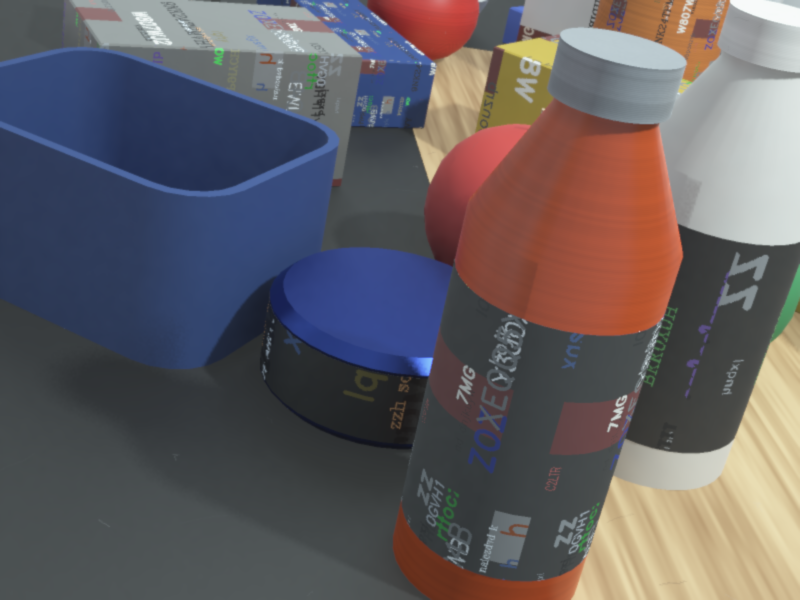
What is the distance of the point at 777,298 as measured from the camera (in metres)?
0.372

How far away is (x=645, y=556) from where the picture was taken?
1.190 ft

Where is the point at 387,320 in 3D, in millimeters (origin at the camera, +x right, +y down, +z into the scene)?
(-4, 7, 392)

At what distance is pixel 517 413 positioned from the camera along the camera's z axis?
295mm

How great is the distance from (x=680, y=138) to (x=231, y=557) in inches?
7.02

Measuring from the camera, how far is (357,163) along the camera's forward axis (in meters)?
0.609

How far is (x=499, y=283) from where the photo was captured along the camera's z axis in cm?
28.6

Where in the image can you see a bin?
(137,232)

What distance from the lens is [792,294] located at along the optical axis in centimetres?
45.2

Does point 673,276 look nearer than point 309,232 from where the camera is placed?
Yes

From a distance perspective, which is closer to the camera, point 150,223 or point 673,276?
point 673,276

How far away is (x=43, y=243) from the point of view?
0.410 meters

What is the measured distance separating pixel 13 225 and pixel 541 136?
0.695 ft

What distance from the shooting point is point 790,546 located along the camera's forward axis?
14.99 inches

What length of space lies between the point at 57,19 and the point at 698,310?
19.86 inches

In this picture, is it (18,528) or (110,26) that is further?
(110,26)

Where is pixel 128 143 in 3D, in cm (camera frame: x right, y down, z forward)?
(-11.4, -6.6, 50.4)

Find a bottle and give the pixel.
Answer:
(724, 248)

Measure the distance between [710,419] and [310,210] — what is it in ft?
0.524
